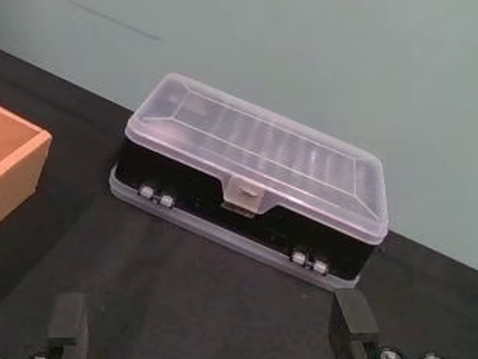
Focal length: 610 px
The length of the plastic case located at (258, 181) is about 15.0 centimetres.
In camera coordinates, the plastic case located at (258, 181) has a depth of 33.2 centimetres.
